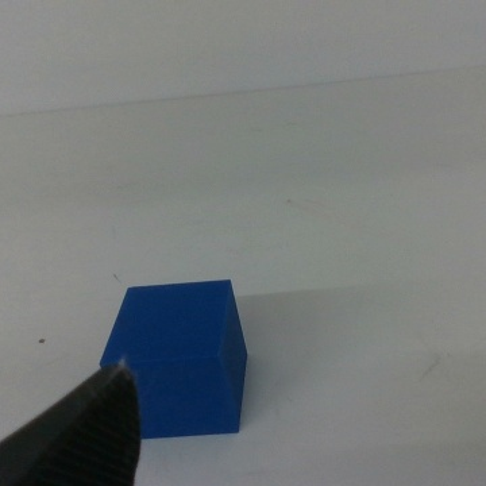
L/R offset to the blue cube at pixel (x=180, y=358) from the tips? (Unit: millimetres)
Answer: Left by 51 mm
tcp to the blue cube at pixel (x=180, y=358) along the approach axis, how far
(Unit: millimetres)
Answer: About 116 mm
